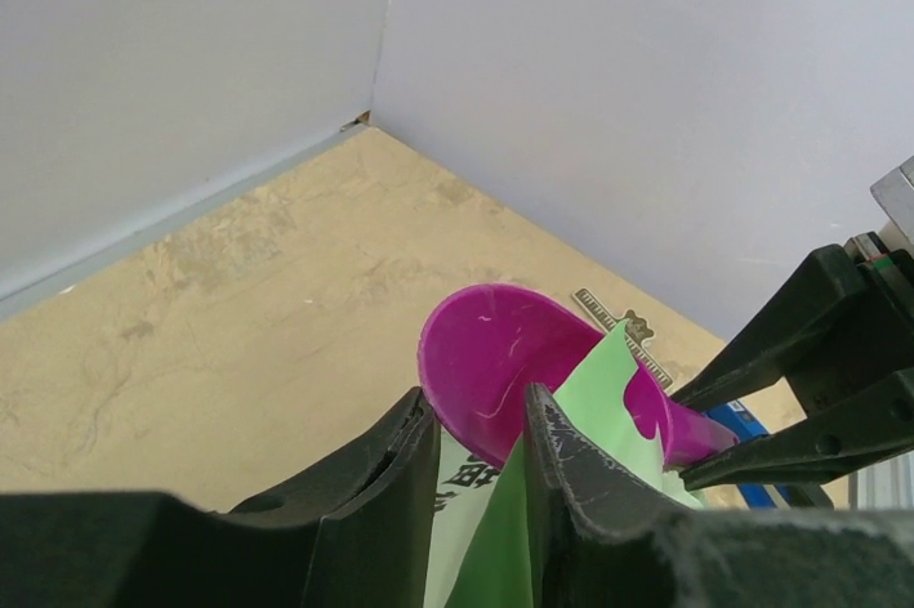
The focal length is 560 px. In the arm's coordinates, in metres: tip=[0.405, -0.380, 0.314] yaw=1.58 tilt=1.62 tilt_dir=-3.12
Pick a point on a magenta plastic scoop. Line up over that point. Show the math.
Magenta plastic scoop: at (507, 340)
Spot straight below the gripper: (478, 402)
Offset right in the picture ≈ 0.007 m
Offset up in the picture ≈ 0.023 m
Picture right, in the arm's axes = (cos(yaw), sin(yaw)) = (cos(1.58), sin(1.58)) = (-0.009, 1.000)
Picture up, in the arm's axes = (-sin(yaw), cos(yaw)) = (-1.000, -0.009)
Move = offset right × picture right + offset up × picture up = 0.007 × (-0.009, 1.000) + 0.023 × (-1.000, -0.009) = (-0.023, 0.007) m
Goal = tip + move = (0.405, -0.380) + (-0.023, 0.007) = (0.382, -0.373) m
Distance to move = √((-0.023)² + 0.007²) = 0.024 m
Lined up before moving (within 0.02 m)? 0.024 ≥ 0.02, so no
